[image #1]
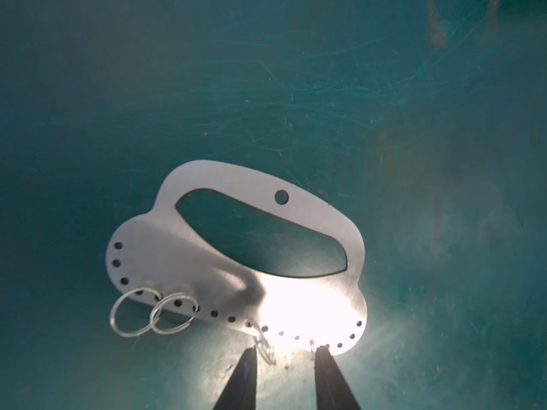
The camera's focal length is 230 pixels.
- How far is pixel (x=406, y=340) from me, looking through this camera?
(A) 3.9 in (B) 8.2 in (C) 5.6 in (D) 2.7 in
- (C) 5.6 in
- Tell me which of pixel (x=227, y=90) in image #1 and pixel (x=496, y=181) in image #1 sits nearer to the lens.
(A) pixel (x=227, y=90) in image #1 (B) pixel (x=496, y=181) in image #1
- (A) pixel (x=227, y=90) in image #1
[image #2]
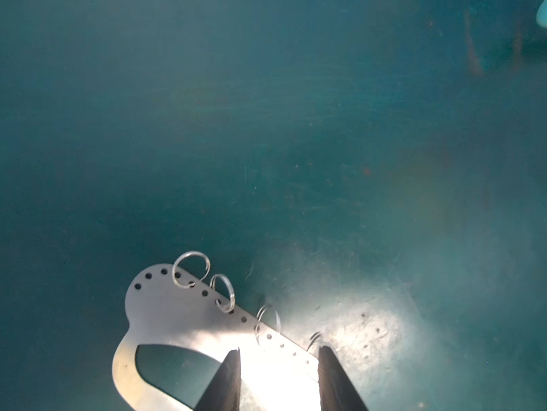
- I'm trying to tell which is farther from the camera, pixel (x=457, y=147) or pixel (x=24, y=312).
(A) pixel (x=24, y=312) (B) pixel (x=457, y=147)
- (B) pixel (x=457, y=147)
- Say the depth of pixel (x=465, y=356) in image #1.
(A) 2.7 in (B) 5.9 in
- (B) 5.9 in
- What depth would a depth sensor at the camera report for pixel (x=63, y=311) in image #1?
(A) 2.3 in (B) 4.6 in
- (B) 4.6 in
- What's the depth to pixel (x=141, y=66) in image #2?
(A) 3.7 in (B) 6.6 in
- (B) 6.6 in
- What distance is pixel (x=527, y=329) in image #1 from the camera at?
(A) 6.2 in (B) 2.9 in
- (A) 6.2 in
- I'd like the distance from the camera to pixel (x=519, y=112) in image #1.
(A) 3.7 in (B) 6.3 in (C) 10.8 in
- (B) 6.3 in
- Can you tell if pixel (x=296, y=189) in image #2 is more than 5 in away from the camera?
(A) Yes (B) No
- (A) Yes
